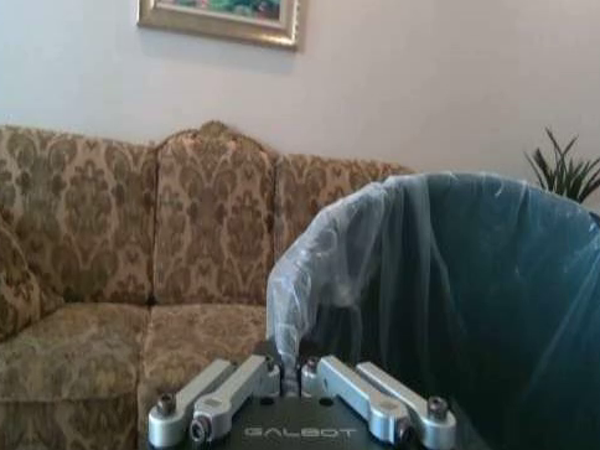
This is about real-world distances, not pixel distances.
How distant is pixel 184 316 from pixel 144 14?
44.59 inches

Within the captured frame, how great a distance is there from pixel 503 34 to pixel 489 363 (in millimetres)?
2600

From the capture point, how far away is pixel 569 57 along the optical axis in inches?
104.25

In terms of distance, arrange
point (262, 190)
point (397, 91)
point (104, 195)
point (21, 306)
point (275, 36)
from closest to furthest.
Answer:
point (21, 306), point (104, 195), point (262, 190), point (275, 36), point (397, 91)

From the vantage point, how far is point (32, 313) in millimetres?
1307

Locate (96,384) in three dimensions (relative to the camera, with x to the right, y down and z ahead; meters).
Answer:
(-0.580, 0.340, 1.101)

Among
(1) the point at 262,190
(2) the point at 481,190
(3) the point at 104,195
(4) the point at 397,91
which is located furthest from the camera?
(4) the point at 397,91

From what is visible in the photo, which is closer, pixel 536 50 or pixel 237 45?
pixel 237 45

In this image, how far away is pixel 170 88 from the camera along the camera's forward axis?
197.0 centimetres

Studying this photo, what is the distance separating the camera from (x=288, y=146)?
218.2cm

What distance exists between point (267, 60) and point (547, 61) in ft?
5.806

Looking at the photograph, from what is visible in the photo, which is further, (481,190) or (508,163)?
(508,163)

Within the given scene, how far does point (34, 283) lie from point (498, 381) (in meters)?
1.523

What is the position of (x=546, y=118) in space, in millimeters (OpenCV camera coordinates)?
(1530, -503, 2645)

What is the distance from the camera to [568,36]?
8.624 ft

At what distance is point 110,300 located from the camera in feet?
5.247

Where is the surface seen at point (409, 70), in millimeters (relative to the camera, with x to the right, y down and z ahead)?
(615, -665, 2344)

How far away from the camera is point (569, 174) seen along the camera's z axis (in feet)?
8.096

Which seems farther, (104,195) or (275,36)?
(275,36)

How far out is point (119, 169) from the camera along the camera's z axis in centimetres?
165.4

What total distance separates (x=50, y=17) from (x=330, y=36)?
139.0 cm

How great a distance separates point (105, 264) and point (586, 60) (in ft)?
9.724

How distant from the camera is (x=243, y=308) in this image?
66.45 inches
